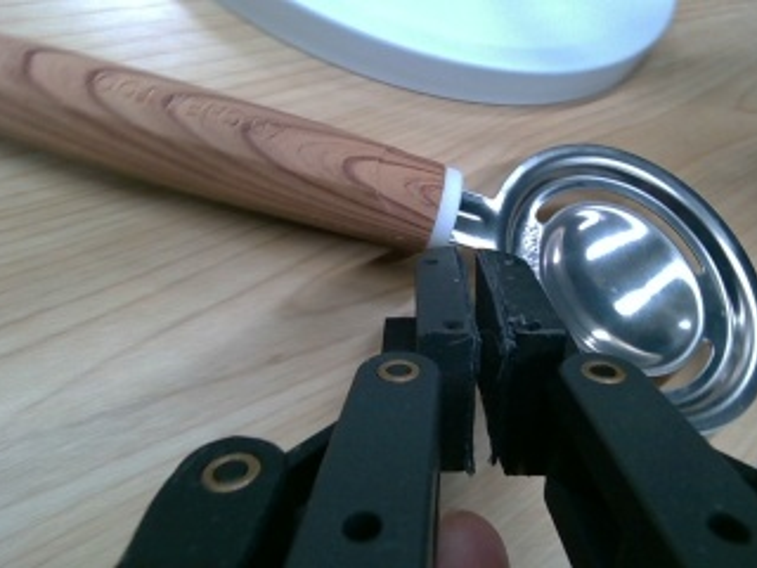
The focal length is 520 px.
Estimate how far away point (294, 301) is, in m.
0.104
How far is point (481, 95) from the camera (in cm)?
14.5
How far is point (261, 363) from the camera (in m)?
0.097
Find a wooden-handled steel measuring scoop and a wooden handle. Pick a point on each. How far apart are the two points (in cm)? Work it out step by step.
Wooden-handled steel measuring scoop: pixel (635, 254), depth ~ 10.7 cm
Wooden handle: pixel (171, 133), depth ~ 9.4 cm
Gap in the image plane ~ 9.3 cm
Depth gap = 10.7 - 9.4 = 1.3 cm
Distance = sqrt(gap in the image plane**2 + depth gap**2) = sqrt(9.3**2 + 1.3**2) = 9.4 cm
